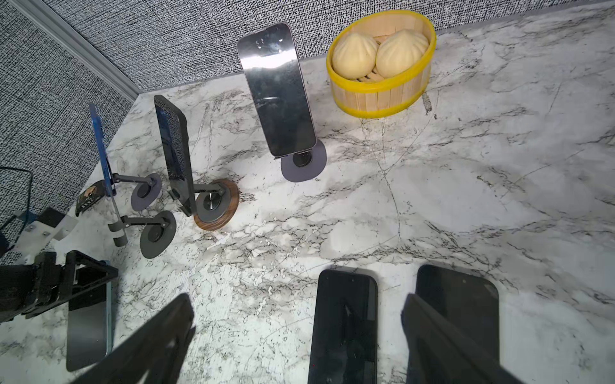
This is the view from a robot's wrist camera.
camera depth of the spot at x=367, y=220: 0.300m
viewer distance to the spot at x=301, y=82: 0.276m
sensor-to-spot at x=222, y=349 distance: 0.289m
